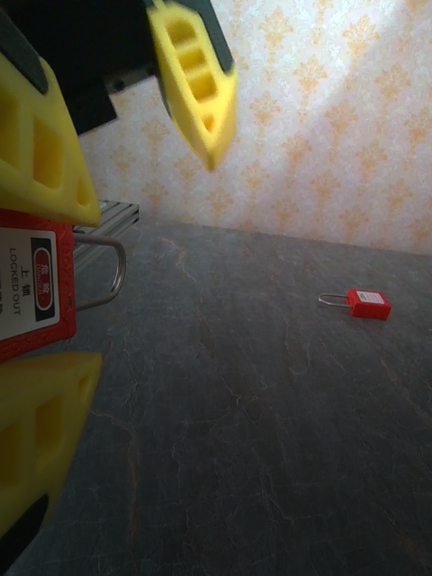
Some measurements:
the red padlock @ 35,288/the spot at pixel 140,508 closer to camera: The red padlock @ 35,288.
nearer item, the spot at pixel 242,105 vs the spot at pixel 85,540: The spot at pixel 85,540.
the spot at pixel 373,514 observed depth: 8.9 in.
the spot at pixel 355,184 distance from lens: 27.4 in.
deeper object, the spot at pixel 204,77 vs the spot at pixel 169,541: The spot at pixel 169,541.
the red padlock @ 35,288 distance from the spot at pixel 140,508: 7.4 in.
